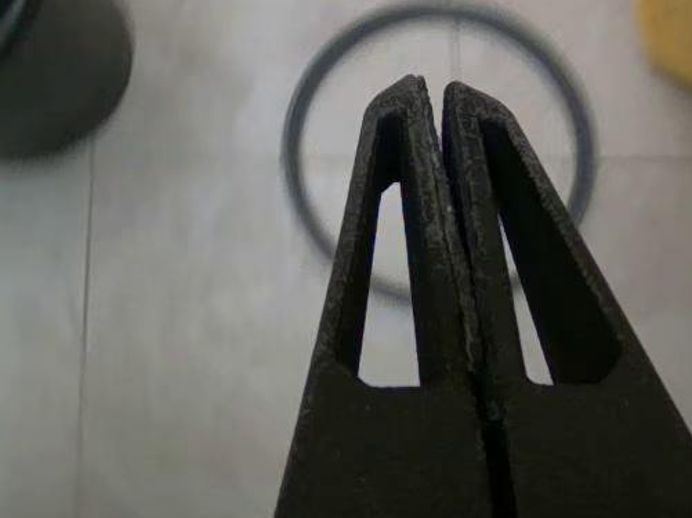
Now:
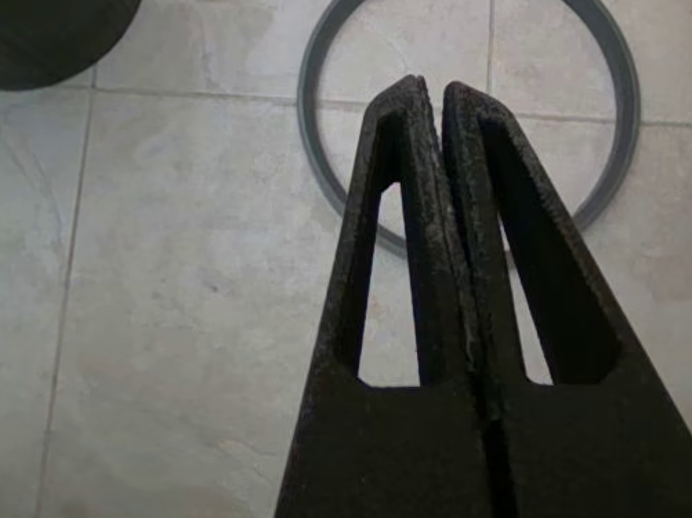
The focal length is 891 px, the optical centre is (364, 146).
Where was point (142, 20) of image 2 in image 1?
[133, 92]
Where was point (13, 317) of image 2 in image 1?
[36, 378]
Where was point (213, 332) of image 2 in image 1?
[220, 379]
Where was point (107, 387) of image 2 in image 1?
[127, 436]
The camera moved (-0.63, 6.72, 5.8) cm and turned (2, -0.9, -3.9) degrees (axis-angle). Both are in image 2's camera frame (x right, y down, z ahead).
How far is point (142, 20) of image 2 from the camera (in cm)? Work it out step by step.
Same point in image 1: (133, 92)
Lens distortion: small
Without the rotation = (133, 92) rotated by (-2, 0.9, 3.9) degrees = (151, 108)
Shift in y = 108 - 20 = 88 px
Pixels from centre = 108 - 146 = -38 px
Depth = (focal length * move down - pixels from centre * move ahead) / shift = (891 * 6.72 - (-38) * 5.8) / 88 = (5987.52 - (-220.4)) / 88 = 6207.92 / 88 = 70.5 cm
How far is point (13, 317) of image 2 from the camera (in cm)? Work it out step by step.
Same point in image 1: (36, 378)
Lens distortion: small
Without the rotation = (36, 378) rotated by (-2, 0.9, 3.9) degrees = (33, 387)
Shift in y = 387 - 317 = 70 px
Pixels from centre = 387 - 146 = 241 px
Depth = (focal length * move down - pixels from centre * move ahead) / shift = (891 * 6.72 - 241 * 5.8) / 70 = (5987.52 - 1397.8) / 70 = 4589.72 / 70 = 65.6 cm
